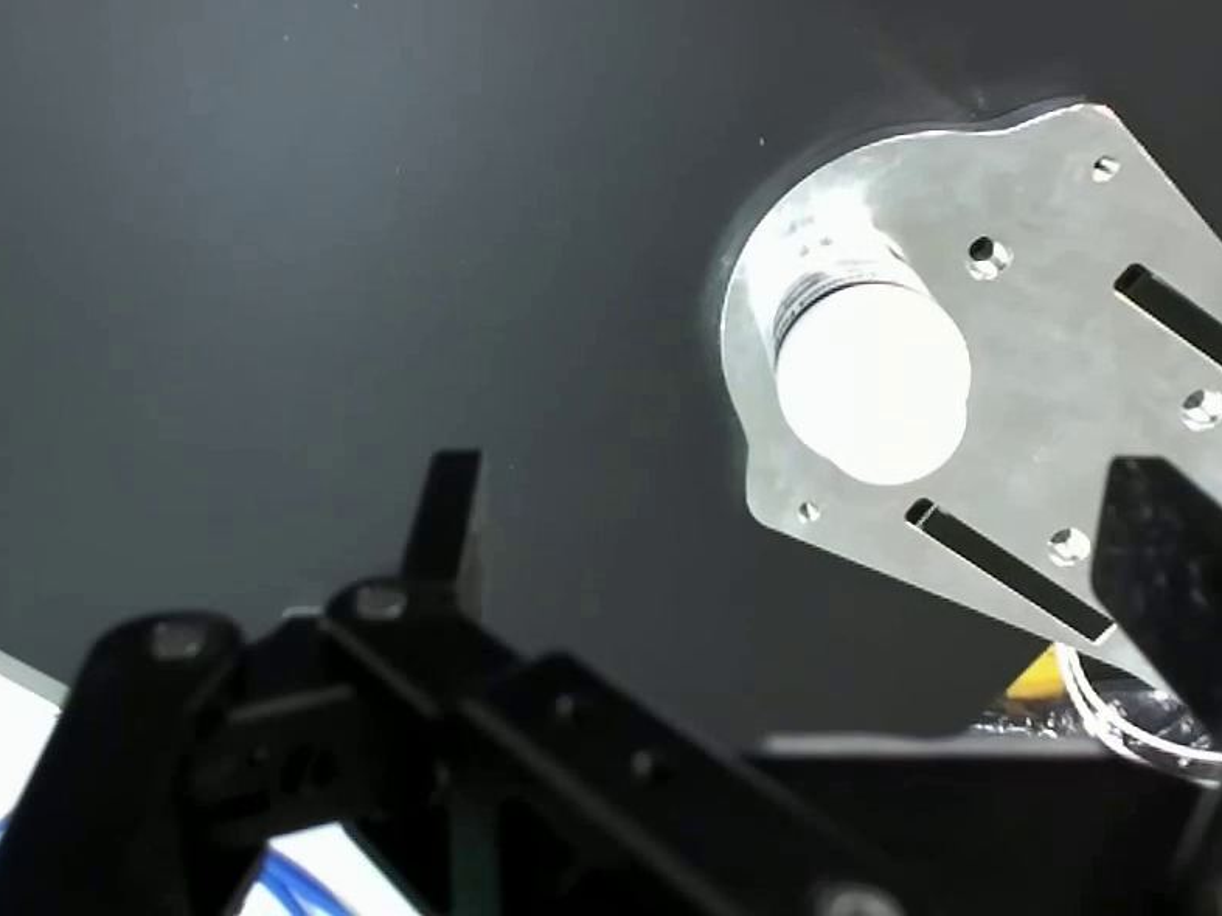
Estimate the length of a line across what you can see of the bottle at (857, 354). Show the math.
True span ~ 5.6 cm
Edges: (772, 354), (969, 354)
Span in pixels = 969 - 772 = 197 px
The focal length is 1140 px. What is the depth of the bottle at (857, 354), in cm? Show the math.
Distance = focal length * true span / span in pixels = 1140 * 5.6 / 197 = 32.4 cm
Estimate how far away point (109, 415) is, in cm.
45.8
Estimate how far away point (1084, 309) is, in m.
0.401
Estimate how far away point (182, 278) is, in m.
0.434
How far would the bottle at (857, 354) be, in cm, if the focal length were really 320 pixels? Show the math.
Distance = focal length * true span / span in pixels = 320 * 5.6 / 197 = 9.1 cm
